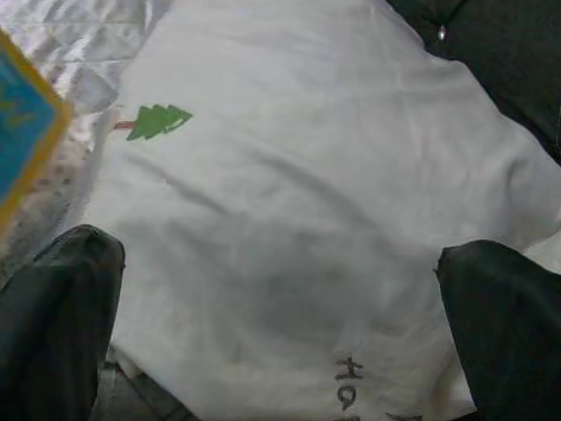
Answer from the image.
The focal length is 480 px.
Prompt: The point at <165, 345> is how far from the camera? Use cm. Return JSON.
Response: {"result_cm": 28}

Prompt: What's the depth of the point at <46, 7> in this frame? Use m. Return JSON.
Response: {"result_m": 0.66}

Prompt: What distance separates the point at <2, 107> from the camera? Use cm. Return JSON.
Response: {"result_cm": 36}

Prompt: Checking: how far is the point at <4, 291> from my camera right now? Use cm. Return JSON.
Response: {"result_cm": 7}

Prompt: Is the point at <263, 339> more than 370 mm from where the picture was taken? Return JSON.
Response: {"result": false}

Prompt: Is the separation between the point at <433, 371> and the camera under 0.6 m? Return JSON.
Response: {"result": true}

